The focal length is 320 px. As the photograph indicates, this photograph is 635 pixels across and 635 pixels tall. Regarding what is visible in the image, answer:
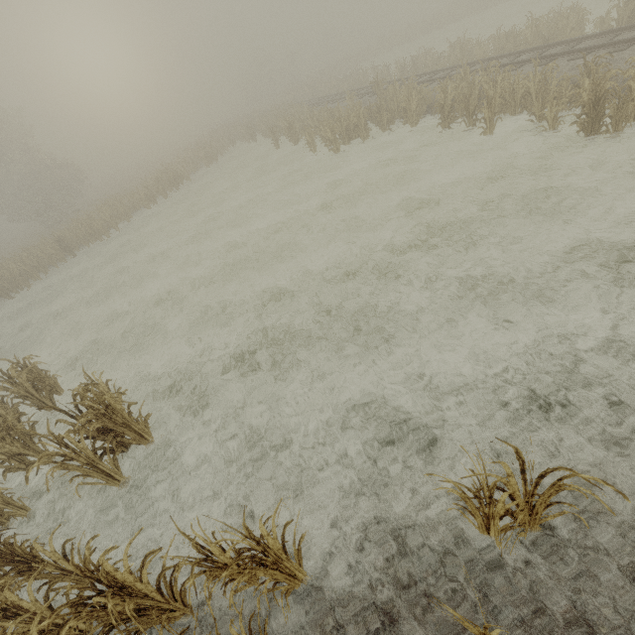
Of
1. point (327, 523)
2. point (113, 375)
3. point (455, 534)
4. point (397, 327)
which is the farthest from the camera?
point (113, 375)

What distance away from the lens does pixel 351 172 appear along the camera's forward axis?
1460 centimetres

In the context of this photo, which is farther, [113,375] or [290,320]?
[113,375]

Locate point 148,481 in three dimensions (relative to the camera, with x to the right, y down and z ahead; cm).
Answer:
(-313, 304, 588)

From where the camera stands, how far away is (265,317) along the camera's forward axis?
855 centimetres

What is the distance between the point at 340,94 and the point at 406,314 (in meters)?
26.3

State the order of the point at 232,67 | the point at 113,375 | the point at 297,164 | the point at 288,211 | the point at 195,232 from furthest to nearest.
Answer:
the point at 232,67, the point at 297,164, the point at 195,232, the point at 288,211, the point at 113,375

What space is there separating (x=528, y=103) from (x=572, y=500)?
12.8 meters

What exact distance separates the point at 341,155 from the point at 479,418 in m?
16.2

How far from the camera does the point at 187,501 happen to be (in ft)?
17.3

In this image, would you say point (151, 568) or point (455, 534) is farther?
point (151, 568)

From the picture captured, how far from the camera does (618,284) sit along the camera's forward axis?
5.33m

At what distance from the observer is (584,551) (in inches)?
125

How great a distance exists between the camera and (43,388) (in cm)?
887

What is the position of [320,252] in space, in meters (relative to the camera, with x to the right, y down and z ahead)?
(0.11, -2.06, 10.09)

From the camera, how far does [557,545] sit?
3293 mm

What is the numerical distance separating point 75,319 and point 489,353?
15422mm

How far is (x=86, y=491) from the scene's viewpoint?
6.25 meters

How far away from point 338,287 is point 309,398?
3382 mm

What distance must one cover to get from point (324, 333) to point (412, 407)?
8.92 ft

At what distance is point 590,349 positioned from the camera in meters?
4.68
